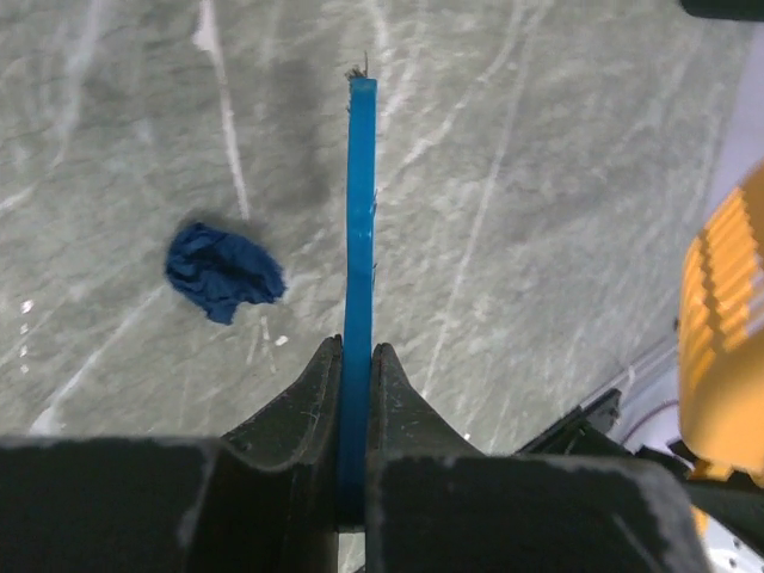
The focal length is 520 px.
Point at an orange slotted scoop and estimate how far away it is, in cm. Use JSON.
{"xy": [752, 313], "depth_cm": 16.8}
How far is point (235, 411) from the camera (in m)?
0.299
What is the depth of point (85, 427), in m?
0.246
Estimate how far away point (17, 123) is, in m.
0.188
